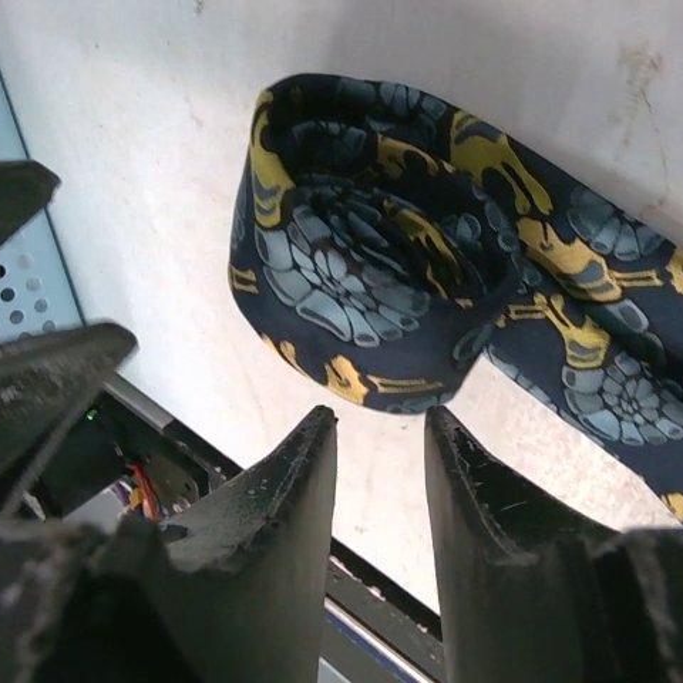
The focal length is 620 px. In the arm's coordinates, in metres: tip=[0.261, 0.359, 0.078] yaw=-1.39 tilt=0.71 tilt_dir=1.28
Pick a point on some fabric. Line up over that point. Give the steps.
Fabric: pixel (427, 252)
Spot straight below the gripper: (421, 379)
Gap right in the picture ≈ -0.011 m
Gap up in the picture ≈ 0.026 m
Picture right, in the arm's axes = (cos(yaw), sin(yaw)) = (cos(-1.39), sin(-1.39)) = (0.180, -0.984)
Picture up, in the arm's axes = (-sin(yaw), cos(yaw)) = (0.984, 0.180)
Move = gap right × picture right + gap up × picture up = -0.011 × (0.180, -0.984) + 0.026 × (0.984, 0.180) = (0.024, 0.016) m
Goal = tip + move = (0.261, 0.359) + (0.024, 0.016) = (0.285, 0.375) m
Length of the move = √(0.024² + 0.016²) = 0.029 m
Lined up to begin with (within 0.02 m)? 0.029 ≥ 0.02, so no
